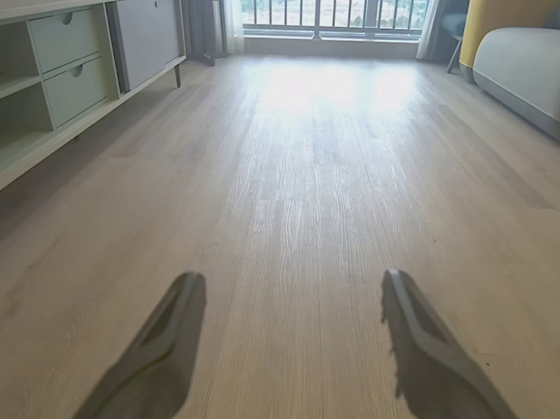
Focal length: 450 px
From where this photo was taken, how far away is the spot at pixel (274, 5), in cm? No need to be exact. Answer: About 368 centimetres.
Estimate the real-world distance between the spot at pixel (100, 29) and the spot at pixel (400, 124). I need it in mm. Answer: Estimated: 1235 millimetres.
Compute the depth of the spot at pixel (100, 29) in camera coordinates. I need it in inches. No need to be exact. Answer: It's roughly 61 inches from the lens.
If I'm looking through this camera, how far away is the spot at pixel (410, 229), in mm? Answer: 1155 millimetres or so.
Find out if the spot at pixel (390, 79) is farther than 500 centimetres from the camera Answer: no
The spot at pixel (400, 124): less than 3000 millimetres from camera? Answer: yes
